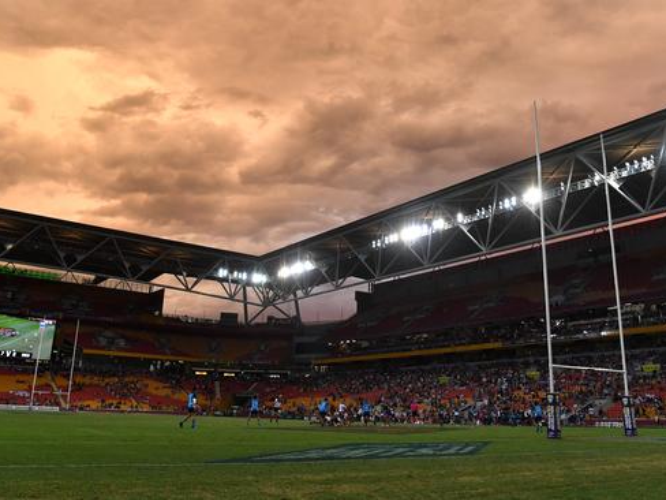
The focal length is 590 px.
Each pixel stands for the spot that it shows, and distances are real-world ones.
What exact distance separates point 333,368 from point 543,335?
2959cm

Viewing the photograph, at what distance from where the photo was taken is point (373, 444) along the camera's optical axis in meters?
16.9

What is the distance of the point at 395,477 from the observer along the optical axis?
328 inches

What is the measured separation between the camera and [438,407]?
44.5 m

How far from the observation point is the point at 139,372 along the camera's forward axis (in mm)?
65189

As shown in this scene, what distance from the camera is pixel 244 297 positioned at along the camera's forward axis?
71036mm

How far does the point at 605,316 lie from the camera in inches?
1812

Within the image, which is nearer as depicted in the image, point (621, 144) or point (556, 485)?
point (556, 485)

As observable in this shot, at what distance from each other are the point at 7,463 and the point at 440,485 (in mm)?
7460

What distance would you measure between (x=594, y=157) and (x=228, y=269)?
4201cm

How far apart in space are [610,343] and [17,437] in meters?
41.9

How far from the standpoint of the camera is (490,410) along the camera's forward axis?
4131 centimetres

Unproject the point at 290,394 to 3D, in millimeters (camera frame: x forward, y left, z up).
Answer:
(66123, 4744, -16102)

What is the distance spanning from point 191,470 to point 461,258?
4280cm

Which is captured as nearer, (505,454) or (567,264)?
(505,454)

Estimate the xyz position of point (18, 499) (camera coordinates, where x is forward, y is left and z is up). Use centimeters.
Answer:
(625, 321, -255)

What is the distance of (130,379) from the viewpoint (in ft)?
205

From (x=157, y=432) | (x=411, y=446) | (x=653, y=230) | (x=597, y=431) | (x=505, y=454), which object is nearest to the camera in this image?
(x=505, y=454)

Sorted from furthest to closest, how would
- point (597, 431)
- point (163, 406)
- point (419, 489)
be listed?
1. point (163, 406)
2. point (597, 431)
3. point (419, 489)

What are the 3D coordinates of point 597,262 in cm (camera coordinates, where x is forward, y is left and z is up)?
(5257, -2435, -120)

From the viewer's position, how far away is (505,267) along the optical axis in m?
60.7

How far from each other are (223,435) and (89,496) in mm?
15708
